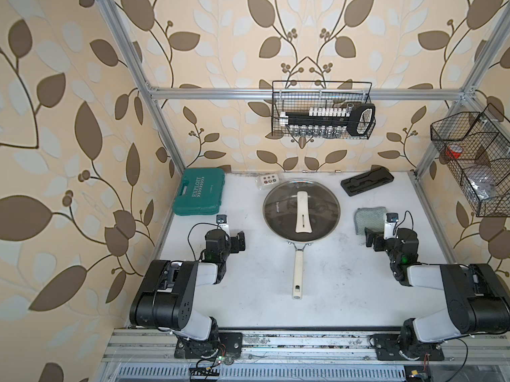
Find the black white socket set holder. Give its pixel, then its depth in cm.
(317, 123), 86.9 cm
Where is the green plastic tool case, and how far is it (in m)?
(202, 189), 1.092 m
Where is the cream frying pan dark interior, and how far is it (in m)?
(299, 240), 0.880 m
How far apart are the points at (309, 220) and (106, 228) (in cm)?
64.3
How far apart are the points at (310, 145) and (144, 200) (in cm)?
73.3
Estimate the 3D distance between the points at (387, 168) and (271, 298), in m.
0.843
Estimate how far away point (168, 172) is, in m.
1.151
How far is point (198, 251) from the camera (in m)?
0.749
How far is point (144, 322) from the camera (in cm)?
44.4
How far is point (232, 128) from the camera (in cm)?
107.0
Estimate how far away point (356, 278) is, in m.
0.898
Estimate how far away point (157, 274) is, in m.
0.490
